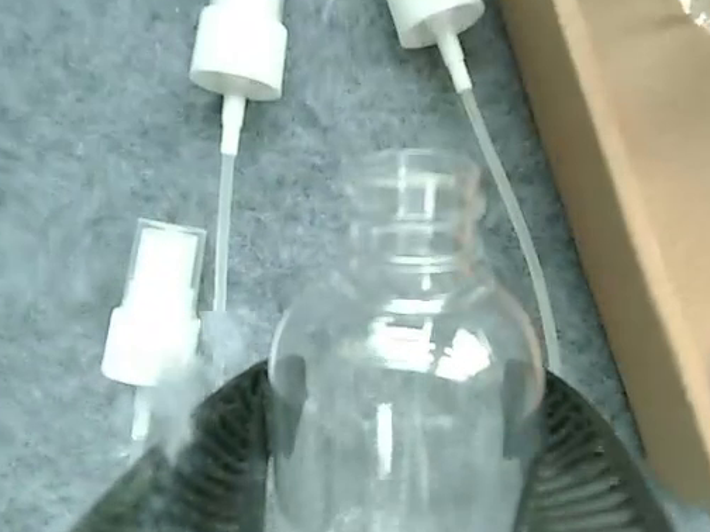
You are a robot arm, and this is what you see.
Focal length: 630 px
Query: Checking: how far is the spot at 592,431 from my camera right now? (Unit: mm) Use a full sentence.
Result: The range from the camera to the spot at 592,431 is 99 mm.
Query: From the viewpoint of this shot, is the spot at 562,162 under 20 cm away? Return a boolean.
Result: true
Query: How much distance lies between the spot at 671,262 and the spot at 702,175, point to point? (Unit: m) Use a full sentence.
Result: The spot at 702,175 lies at a distance from the spot at 671,262 of about 0.026 m.
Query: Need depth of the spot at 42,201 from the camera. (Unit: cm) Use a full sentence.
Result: Along the camera's viewing axis, the spot at 42,201 is 17.6 cm out.
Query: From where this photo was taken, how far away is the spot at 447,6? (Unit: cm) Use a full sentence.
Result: Relative to the camera, the spot at 447,6 sits at a depth of 15.2 cm.
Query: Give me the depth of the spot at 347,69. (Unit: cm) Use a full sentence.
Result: The range from the camera to the spot at 347,69 is 17.5 cm.
